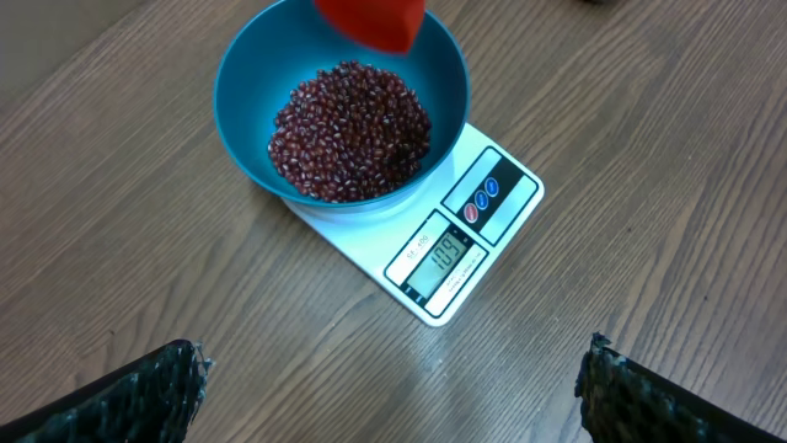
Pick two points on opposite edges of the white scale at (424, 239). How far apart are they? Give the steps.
Real span: about 15.0 cm
Edge pixels: (361, 267), (476, 130)
Span in pixels = sqrt((476 - 361)^2 + (267 - 130)^2) = 179 px
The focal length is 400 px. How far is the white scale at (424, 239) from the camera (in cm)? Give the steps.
Depth = focal length * real span / span in pixels = 400 * 15.0 / 179 = 33.5 cm
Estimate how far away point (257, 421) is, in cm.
29.4
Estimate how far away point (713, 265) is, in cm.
32.7
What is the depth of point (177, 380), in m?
0.087
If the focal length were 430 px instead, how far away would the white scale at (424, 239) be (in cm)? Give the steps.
Depth = focal length * real span / span in pixels = 430 * 15.0 / 179 = 36.0 cm
